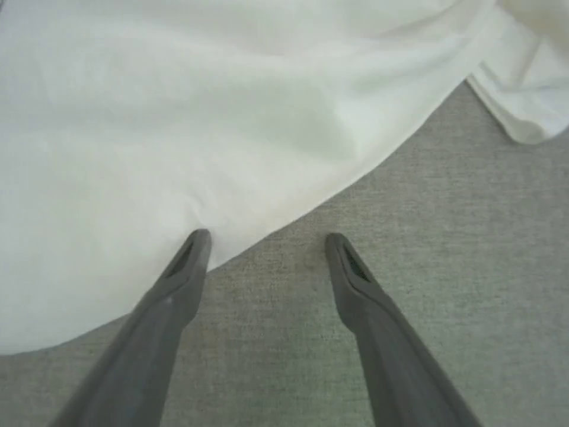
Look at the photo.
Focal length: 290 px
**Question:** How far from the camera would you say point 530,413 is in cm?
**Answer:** 11.2

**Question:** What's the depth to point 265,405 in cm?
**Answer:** 9.5

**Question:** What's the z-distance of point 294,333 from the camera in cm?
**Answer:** 9.9

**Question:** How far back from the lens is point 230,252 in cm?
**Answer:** 10.2

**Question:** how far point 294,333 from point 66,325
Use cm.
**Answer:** 7.9

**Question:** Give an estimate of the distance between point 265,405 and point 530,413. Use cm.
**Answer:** 10.0

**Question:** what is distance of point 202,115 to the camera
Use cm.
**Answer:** 10.1

